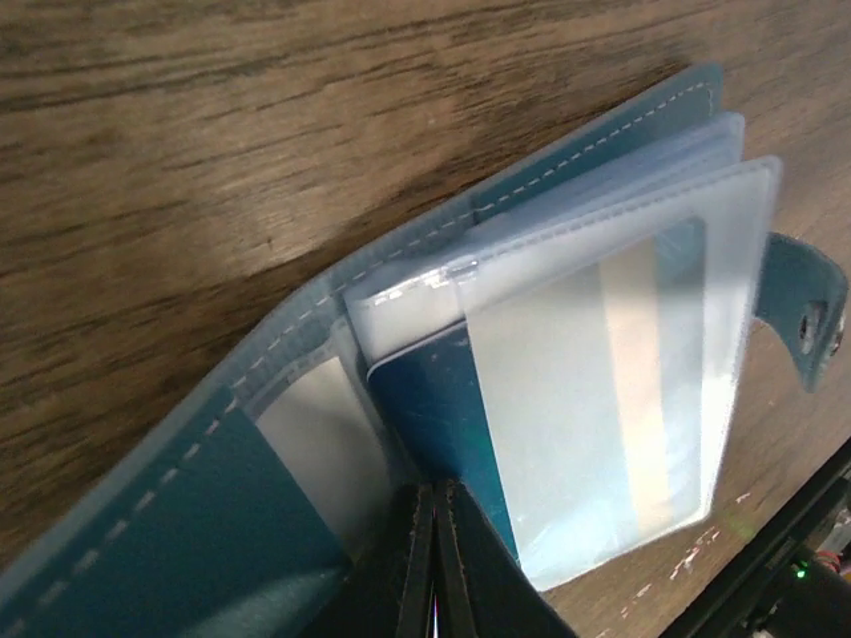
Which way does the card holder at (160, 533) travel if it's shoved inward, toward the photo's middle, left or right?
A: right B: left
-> A: right
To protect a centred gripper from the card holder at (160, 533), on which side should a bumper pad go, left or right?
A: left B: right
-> A: left
